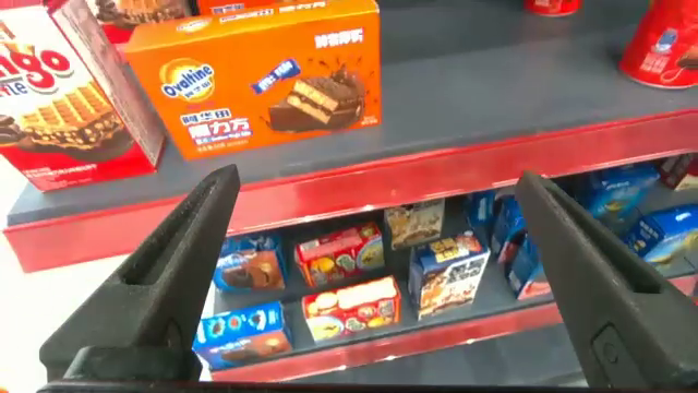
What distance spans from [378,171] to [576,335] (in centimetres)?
20.5

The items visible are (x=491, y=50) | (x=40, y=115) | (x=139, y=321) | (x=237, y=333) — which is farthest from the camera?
(x=237, y=333)

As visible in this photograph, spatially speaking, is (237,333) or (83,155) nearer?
(83,155)

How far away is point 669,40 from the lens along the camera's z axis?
308 mm

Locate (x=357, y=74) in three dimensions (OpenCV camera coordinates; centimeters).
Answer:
(0.6, -9.4, 26.9)

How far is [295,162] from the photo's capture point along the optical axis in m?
0.28

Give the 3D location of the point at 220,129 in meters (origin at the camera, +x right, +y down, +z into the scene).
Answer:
(-0.100, -0.055, 0.279)

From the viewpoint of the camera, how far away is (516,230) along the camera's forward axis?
599 mm

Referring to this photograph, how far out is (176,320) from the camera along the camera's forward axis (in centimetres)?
8.2

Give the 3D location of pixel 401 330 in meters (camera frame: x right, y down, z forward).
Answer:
(0.085, 0.211, 0.587)

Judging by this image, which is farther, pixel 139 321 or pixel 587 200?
pixel 587 200

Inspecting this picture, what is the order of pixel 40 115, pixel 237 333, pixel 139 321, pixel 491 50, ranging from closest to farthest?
pixel 139 321 < pixel 40 115 < pixel 491 50 < pixel 237 333

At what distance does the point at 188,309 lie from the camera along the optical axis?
0.09 meters

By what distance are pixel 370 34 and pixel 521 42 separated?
0.25m

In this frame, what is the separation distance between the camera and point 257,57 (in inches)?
9.62

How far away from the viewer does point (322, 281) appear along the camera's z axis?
0.63 metres

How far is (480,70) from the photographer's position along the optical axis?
1.203 ft

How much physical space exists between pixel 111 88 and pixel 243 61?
0.300 feet

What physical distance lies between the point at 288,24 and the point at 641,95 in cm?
32.3

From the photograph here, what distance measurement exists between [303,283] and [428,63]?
1.385 feet

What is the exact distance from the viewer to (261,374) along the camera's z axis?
22.83 inches

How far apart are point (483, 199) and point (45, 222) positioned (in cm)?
60.5

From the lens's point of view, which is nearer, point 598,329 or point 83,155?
point 598,329
